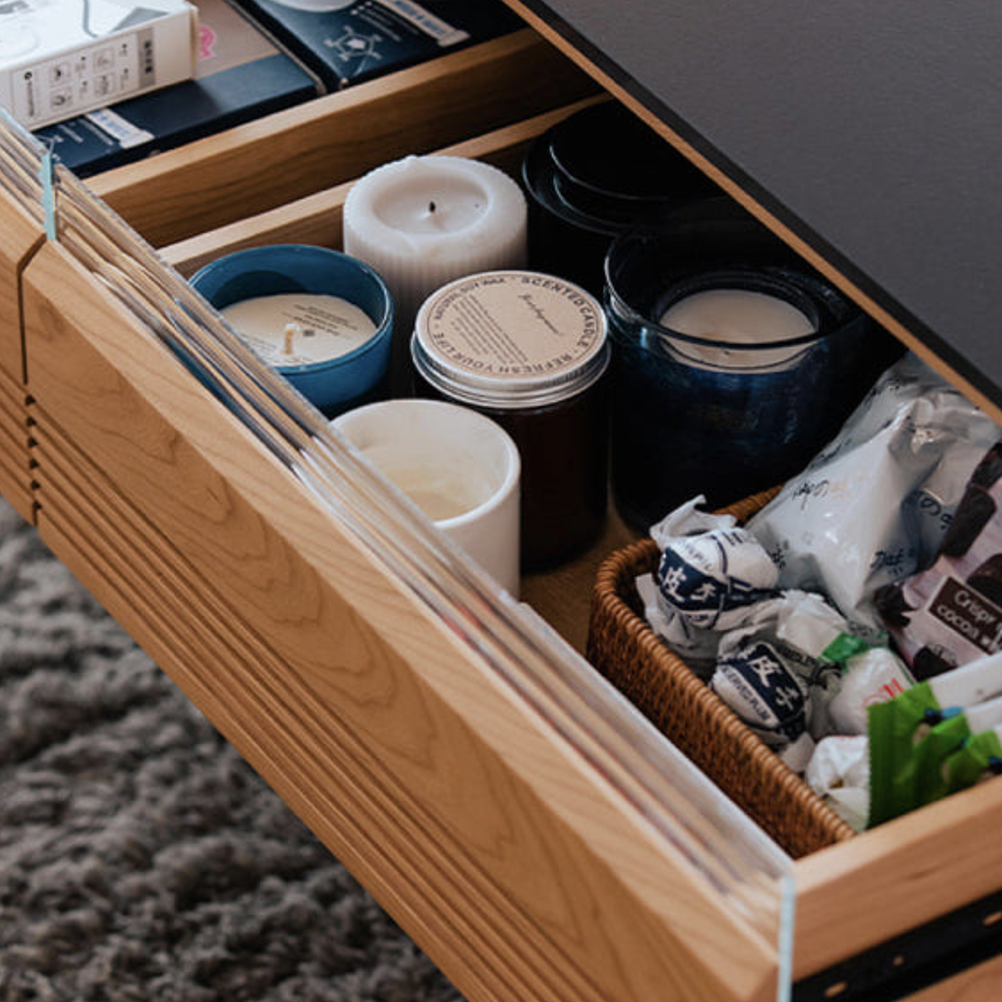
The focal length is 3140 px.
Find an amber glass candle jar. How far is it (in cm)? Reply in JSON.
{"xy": [529, 394], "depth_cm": 125.6}
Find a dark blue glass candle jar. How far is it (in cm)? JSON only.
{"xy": [719, 358], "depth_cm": 126.9}
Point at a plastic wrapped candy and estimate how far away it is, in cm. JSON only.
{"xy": [876, 493], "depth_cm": 120.3}
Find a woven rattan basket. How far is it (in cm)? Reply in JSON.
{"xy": [698, 707], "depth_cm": 117.1}
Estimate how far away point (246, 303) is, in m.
1.34
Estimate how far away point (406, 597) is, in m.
1.13
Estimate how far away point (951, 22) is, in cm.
126.6
